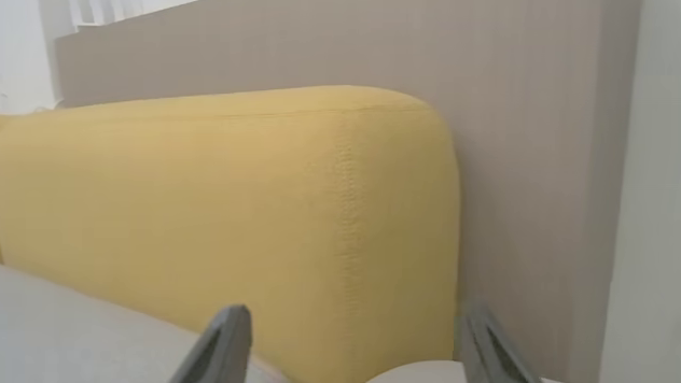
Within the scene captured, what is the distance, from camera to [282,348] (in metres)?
0.687

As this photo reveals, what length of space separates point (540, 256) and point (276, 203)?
41.0cm

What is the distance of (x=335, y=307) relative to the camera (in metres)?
0.647

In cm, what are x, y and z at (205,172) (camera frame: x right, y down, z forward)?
(-18.9, -2.5, 75.9)

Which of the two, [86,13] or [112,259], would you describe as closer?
[112,259]

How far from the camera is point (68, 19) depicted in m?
1.647

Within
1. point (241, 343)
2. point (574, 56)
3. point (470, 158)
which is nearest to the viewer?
point (241, 343)

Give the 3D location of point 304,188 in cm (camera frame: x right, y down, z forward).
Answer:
(-4.3, -0.2, 65.1)

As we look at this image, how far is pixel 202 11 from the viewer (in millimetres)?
1182

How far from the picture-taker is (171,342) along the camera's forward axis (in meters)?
0.694

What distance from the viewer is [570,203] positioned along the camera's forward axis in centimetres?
75.7

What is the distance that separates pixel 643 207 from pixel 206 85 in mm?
913

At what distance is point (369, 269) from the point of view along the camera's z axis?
0.653m

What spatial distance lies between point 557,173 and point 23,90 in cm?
167.6

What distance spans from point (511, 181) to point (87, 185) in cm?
73.6

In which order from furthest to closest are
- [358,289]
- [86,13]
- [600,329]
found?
[86,13] → [600,329] → [358,289]

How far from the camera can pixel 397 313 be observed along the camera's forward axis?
69.8cm

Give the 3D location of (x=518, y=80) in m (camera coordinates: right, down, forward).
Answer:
(0.254, -0.157, 0.780)

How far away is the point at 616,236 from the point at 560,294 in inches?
9.68

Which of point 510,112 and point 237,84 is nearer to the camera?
point 510,112

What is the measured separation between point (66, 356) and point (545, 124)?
70.4 cm

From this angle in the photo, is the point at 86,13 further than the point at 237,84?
Yes

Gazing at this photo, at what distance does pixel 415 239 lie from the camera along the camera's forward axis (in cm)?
71.5
